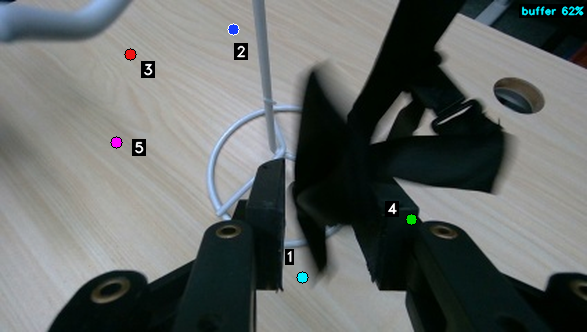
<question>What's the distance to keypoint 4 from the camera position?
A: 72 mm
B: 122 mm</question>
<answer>A</answer>
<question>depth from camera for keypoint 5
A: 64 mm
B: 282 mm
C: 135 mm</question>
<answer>B</answer>
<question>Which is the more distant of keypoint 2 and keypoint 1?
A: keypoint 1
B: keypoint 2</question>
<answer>B</answer>
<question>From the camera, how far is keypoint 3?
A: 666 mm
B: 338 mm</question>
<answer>B</answer>
